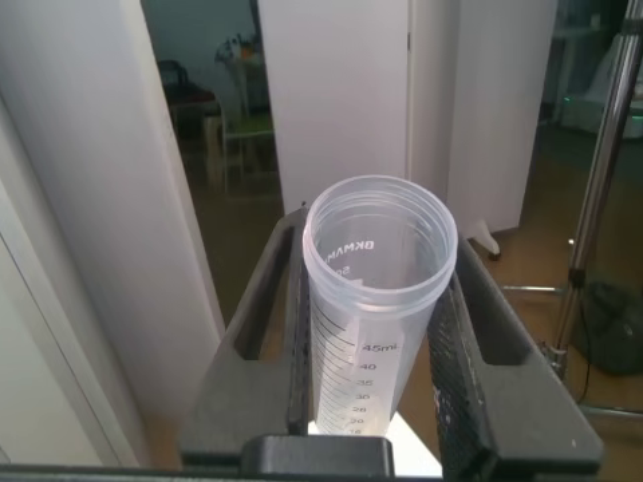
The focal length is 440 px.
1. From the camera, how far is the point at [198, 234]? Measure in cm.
~91.0 centimeters
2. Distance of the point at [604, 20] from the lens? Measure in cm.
~284.7 centimeters
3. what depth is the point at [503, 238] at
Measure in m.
~1.952 meters
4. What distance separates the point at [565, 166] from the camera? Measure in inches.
~101.7 inches
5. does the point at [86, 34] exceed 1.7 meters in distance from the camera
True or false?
false
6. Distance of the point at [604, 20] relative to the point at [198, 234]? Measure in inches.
~127.3 inches
